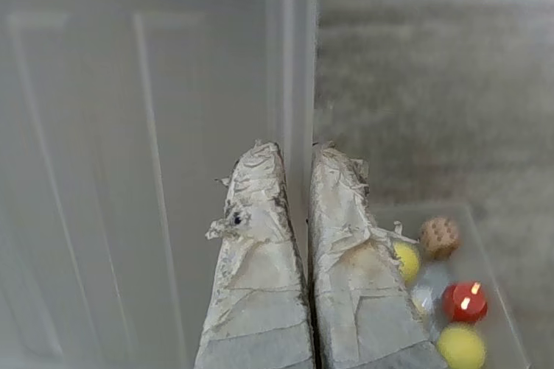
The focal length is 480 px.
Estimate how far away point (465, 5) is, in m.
1.154
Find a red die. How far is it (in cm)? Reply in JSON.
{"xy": [464, 301], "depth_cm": 68.6}
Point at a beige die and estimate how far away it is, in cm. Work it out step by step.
Pixel: (439, 236)
Opposite edges: (437, 216), (441, 260)
Apparent size = sqrt((441 - 437)^2 + (260 - 216)^2) = 44 px
Real size: about 7.0 cm
Distance from the camera = focal length * real size / apparent size = 480 * 7.0 / 44 = 76.4 cm
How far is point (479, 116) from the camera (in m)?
0.952
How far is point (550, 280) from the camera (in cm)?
75.7
